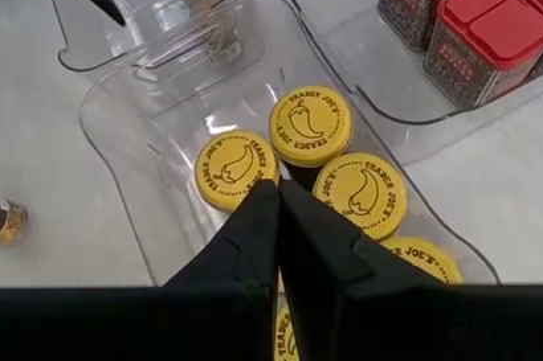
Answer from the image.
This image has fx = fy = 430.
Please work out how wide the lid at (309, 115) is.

48 mm.

